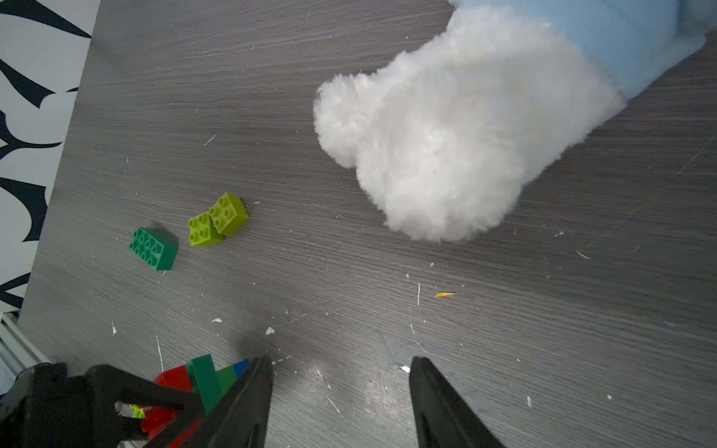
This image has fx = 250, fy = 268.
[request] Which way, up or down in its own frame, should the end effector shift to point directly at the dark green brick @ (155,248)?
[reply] Down.
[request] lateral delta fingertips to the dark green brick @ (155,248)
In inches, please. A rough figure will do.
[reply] 10 in left.
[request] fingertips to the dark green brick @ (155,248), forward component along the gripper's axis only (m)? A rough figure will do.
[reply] 0.21 m.
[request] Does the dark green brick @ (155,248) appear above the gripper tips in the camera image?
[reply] Yes.
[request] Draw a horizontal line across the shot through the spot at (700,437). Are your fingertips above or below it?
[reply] Above.
